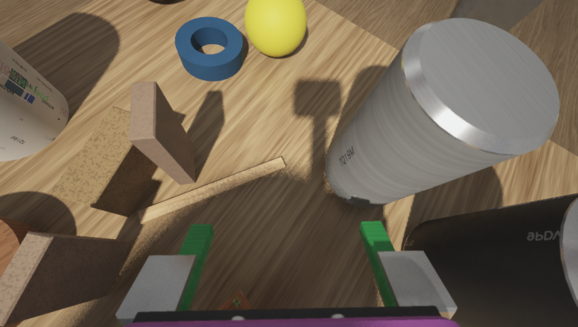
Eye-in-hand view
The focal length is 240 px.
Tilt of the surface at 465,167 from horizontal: 90°
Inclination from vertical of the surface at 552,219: 0°
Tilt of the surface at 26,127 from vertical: 2°
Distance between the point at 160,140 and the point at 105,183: 0.051 m
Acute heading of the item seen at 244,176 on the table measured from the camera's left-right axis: 25°
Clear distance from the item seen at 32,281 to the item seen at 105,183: 0.016 m
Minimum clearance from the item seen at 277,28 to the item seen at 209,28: 0.005 m
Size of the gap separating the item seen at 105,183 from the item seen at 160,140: 0.007 m
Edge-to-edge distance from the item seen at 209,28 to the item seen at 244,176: 0.092 m
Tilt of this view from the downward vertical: 22°
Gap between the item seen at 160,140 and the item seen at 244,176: 0.006 m
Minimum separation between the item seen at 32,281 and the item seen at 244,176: 0.013 m
